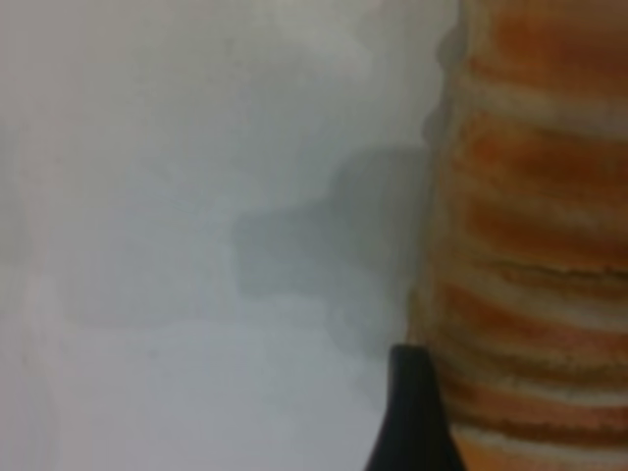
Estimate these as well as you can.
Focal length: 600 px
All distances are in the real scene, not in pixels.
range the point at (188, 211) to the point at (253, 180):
1.7 centimeters
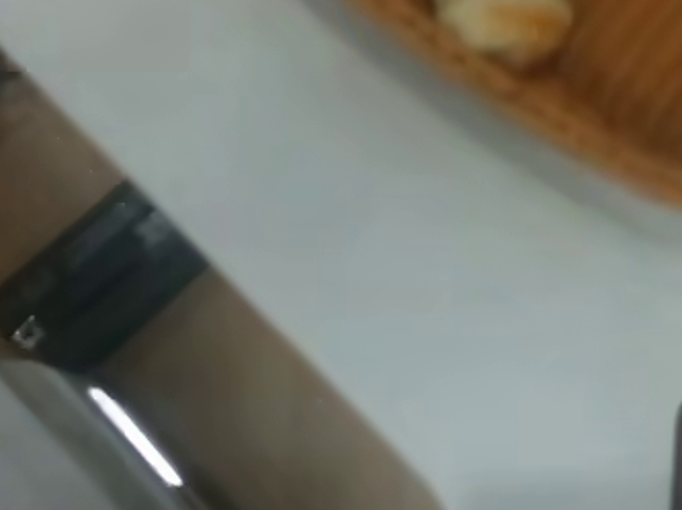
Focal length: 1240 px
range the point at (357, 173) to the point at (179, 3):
12.0 centimeters
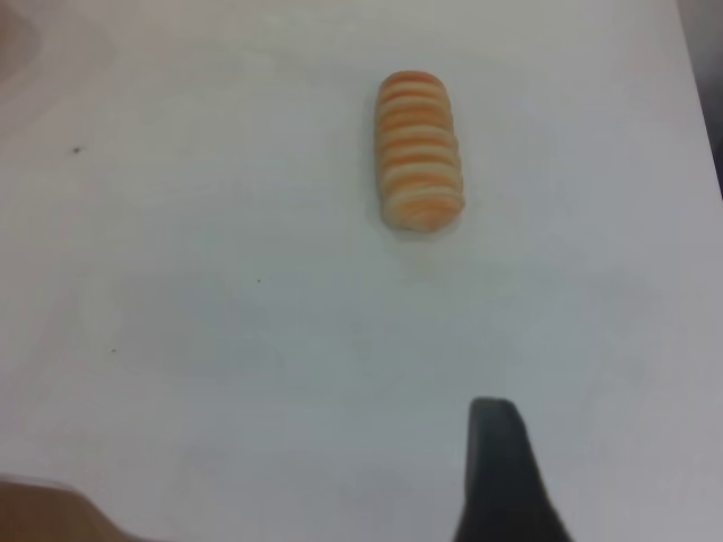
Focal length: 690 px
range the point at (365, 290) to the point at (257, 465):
14.1 centimeters
